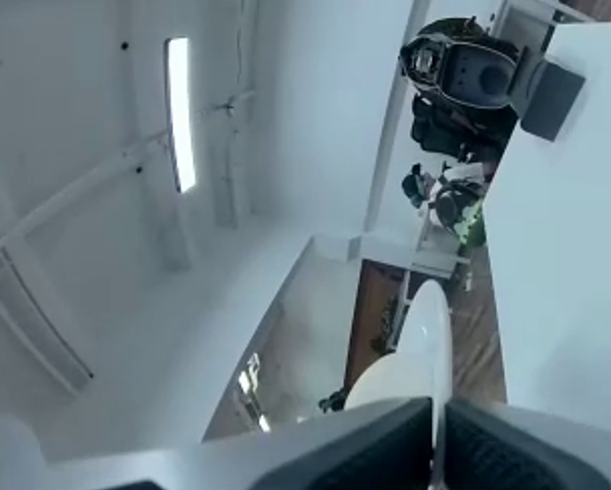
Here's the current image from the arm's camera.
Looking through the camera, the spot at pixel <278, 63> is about 10ft away.
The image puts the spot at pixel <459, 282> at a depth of 11ft.
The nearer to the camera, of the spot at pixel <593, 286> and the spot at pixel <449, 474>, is the spot at pixel <449, 474>.
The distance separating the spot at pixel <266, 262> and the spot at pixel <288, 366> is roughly 8ft.
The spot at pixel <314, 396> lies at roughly 18ft from the camera.
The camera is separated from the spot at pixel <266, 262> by 12ft.
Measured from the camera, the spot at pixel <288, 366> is 18ft away.
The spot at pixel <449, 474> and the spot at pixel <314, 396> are 20ft apart.
